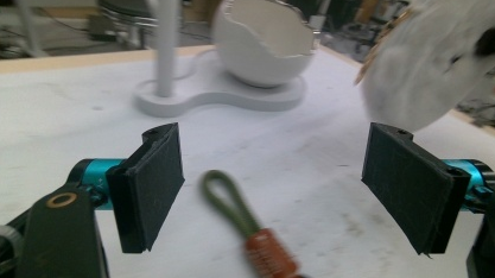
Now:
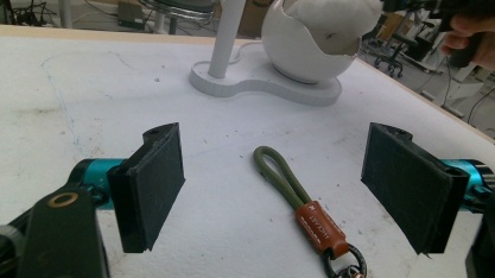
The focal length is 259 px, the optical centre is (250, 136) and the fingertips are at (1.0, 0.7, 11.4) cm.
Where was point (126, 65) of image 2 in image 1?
[62, 97]
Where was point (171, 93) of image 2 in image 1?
[113, 121]
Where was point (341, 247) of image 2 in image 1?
out of view
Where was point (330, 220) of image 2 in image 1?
[281, 249]
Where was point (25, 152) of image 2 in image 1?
out of view
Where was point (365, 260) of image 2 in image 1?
out of view
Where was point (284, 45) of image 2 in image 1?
[235, 52]
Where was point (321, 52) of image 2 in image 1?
[273, 56]
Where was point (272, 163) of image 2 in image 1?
[223, 188]
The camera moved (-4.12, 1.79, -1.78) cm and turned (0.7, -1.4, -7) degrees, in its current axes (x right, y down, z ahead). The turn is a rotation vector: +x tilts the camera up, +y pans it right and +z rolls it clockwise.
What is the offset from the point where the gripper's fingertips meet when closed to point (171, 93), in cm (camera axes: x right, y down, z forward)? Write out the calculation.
In image 1: (113, 121)
Lens distortion: small
With the camera's turn undone = (113, 121) rotated by (-0.7, 1.4, 7) degrees = (124, 108)
Shift in x = 124 - 171 = -47 px
Pixels from centre = 124 - 250 = -126 px
Depth = (focal length * move right - pixels from centre * move ahead) / shift = (259 * (-4.12) - (-126) * (-1.78)) / (-47) = (-1067.08 - 224.28) / (-47) = -1291.36 / (-47) = 27.5 cm
Right of the camera = (x - centre x) * depth / focal length = (171 - 250) * 27.5 / 259 = -8.4 cm
Down from the camera = (y - centre y) * depth / focal length = (93 - 136) * 27.5 / 259 = -4.6 cm
From the fingertips = (right, down, depth) - fingertips = (-8.4, -4.6, 27.5) - (1.0, 0.7, 11.4) = (-9.4, -5.3, 16.1) cm
Between the fingers? no
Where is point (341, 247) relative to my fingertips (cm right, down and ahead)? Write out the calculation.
In image 1: out of view, so can't triangulate
Depth by eye ≈ 16.7 cm
Right of the camera = (x - centre x) * depth / focal length = (341 - 250) * 16.7 / 259 = 5.9 cm
Down from the camera = (y - centre y) * depth / focal length = (247 - 136) * 16.7 / 259 = 7.2 cm
From the fingertips = (right, down, depth) - fingertips = (5.9, 7.2, 16.7) - (1.0, 0.7, 11.4) = (4.9, 6.5, 5.3) cm
Between the fingers? no
